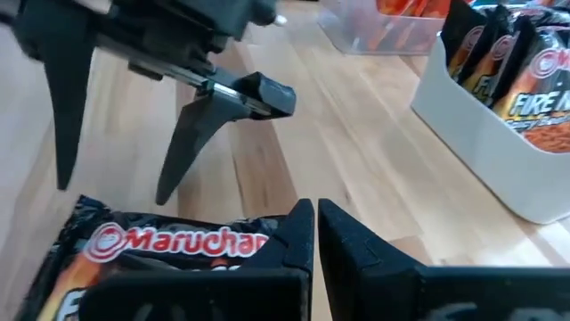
Input: Estimate how far from the lens the surface at (203, 156) is. I need it in centimetres. Answer in JSON.
Output: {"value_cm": 23.9}
Input: How far are the surface at (504, 251) and the surface at (139, 199) from each other, in centimetres? Answer in JSON.
Output: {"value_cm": 27.5}
Input: How far is the surface at (173, 188) from where the picture was taken, in centimetres? Answer in JSON.
Output: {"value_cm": 17.3}
Input: From the camera, how far is the surface at (25, 96), in centimetres? Answer in JSON.
Output: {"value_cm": 25.2}
Input: How far is the surface at (203, 156) to the surface at (173, 188), in centimetres? Answer in JSON.
Output: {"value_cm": 6.9}
Input: How far apart, point to point, are the surface at (280, 31) and the surface at (25, 96), in centimetres? Answer in JSON.
Output: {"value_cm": 30.9}
Input: Is the surface at (139, 199) farther from the camera than the surface at (280, 31), or is it the other way around? Answer in JSON.
Output: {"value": "surface at (280, 31)"}
Input: Where along the depth axis is the surface at (138, 216), counting from the camera, in centimetres? Answer in JSON.
Output: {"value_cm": 16.6}
